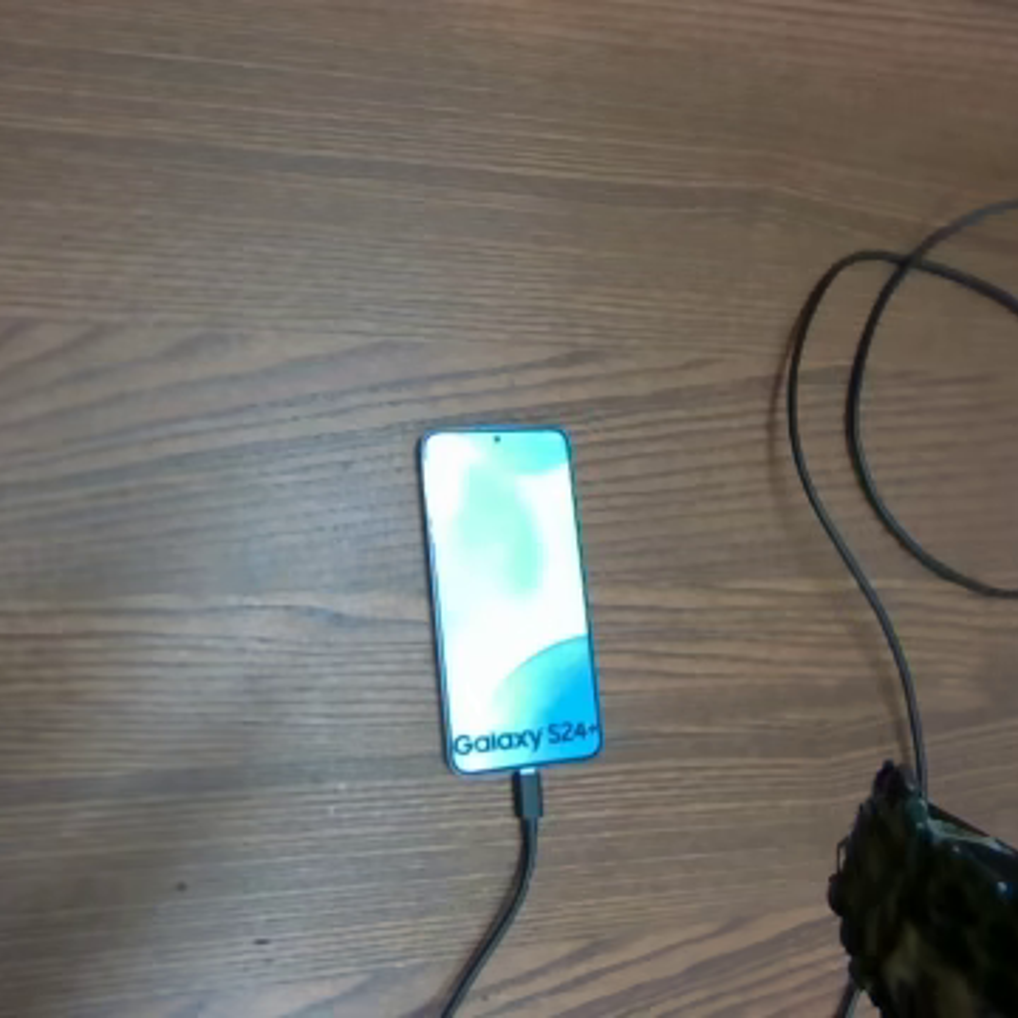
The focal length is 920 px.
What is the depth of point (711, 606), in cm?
46.7
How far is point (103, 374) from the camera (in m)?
0.400
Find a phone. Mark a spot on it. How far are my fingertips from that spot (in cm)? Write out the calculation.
Where the fingertips would meet: at (417, 836), depth: about 9.5 cm
Phone: at (501, 527), depth: about 43.2 cm
Forward = object depth - fingertip depth = 43.2 - 9.5 = 33.7 cm
Right of the fingertips: about 3.6 cm
Down from the fingertips: about -2.6 cm
Distance = sqrt(forward^2 + right^2 + down^2) = sqrt(33.7^2 + 3.6^2 + (-2.6)^2) = 34.0 cm
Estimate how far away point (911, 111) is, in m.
0.561
